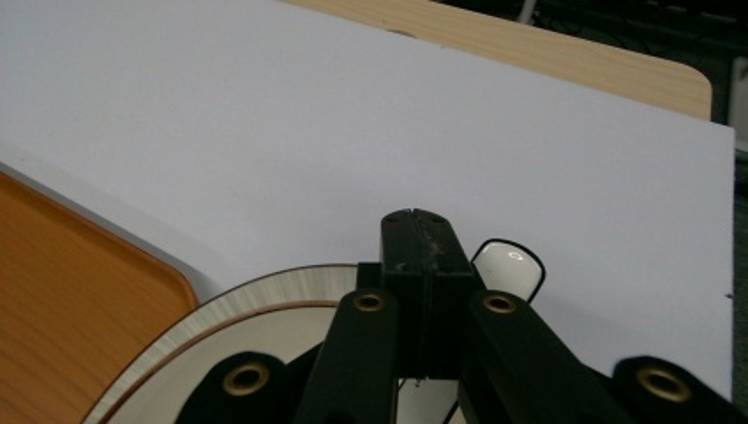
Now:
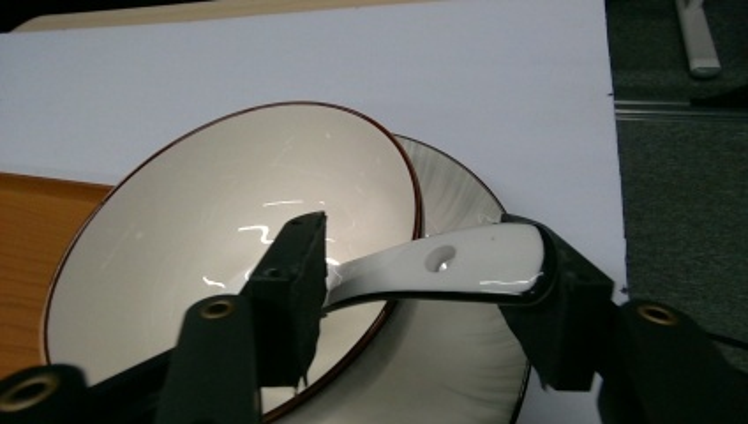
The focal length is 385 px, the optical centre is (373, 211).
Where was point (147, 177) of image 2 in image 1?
[170, 378]
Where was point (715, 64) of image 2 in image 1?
out of view
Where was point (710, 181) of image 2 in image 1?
hidden
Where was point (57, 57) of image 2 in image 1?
out of view
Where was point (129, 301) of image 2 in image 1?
out of view
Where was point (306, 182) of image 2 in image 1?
hidden
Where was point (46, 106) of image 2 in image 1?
[49, 58]
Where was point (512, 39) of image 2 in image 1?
[620, 167]
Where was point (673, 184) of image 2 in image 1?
hidden
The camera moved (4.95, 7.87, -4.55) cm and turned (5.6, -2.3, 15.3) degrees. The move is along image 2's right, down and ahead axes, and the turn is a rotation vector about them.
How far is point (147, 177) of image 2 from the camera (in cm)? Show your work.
Same point in image 1: (170, 378)
Lens distortion: small
Corrected for the turn = (170, 378) rotated by (-5.6, 2.3, -15.3) degrees = (236, 469)
Disparity in y = 469 - 177 = 292 px
Pixels from centre = 469 - 211 = 258 px
Depth = (focal length * move down - pixels from centre * move ahead) / disparity = (385 * 7.87 - 258 * (-4.55)) / 292 = (3029.95 - (-1173.9)) / 292 = 4203.85 / 292 = 14.4 cm
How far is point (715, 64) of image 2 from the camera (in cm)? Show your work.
Same point in image 1: out of view, so can't triangulate
Estimated depth ≈ 115.8 cm
